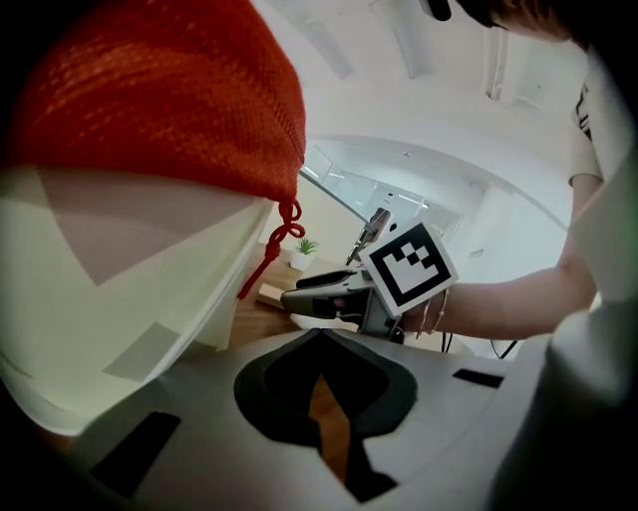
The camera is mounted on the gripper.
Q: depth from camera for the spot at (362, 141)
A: ~1.97 metres
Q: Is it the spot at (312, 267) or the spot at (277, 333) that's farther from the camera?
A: the spot at (312, 267)
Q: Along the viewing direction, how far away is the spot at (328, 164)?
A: ~3.81 metres
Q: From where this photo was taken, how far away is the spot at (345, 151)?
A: ~3.41 metres
